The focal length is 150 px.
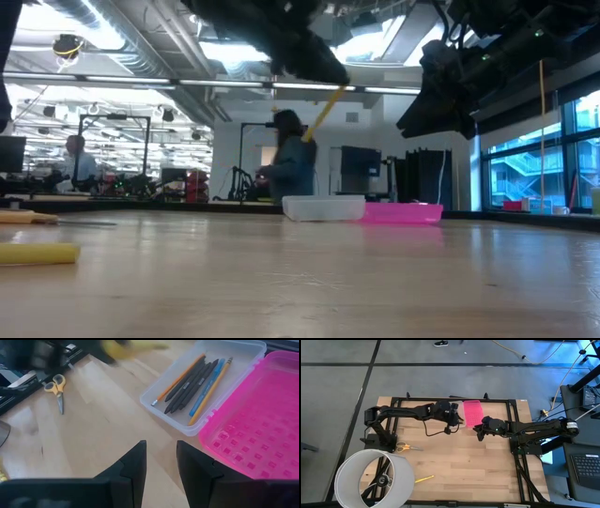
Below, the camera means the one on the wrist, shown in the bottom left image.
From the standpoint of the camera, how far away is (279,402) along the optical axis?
0.769 ft

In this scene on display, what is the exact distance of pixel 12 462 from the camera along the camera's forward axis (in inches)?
13.97

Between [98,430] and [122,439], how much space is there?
68 mm

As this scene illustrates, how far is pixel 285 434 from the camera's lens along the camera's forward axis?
0.679 ft

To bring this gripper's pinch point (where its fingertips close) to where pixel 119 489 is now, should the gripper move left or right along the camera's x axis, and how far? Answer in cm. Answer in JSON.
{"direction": "left", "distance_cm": 1.9}

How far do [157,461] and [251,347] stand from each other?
0.292 metres

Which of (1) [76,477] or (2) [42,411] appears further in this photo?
(2) [42,411]

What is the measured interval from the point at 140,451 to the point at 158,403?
0.236 metres

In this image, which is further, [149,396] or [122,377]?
[122,377]

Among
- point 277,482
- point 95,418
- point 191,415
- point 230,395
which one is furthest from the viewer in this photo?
point 95,418

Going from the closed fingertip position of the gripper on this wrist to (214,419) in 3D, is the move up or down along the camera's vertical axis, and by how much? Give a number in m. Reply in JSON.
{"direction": "up", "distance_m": 0.025}

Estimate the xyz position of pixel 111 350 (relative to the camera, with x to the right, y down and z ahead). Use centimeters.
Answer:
(-3.4, -6.5, 13.3)

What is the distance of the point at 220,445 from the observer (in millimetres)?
226

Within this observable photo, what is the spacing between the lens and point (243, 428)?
0.230 metres

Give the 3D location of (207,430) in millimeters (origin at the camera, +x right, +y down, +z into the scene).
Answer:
(87, 9, 227)

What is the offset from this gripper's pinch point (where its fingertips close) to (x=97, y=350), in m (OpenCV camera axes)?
(-0.059, -0.087, 0.031)

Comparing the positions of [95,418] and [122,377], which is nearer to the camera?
[95,418]

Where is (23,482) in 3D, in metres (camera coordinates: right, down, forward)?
(-0.029, 0.013, 0.034)

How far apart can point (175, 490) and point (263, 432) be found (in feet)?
0.501

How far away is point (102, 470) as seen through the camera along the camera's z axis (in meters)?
0.272

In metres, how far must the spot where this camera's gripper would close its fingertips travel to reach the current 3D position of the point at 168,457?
0.144

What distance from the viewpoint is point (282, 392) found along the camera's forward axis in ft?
0.795

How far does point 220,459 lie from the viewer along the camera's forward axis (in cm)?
21.7

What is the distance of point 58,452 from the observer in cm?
33.0

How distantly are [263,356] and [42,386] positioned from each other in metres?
0.620

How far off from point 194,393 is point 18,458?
431mm

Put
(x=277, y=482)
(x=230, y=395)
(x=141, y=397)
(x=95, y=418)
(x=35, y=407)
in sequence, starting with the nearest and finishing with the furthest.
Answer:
1. (x=277, y=482)
2. (x=230, y=395)
3. (x=141, y=397)
4. (x=95, y=418)
5. (x=35, y=407)
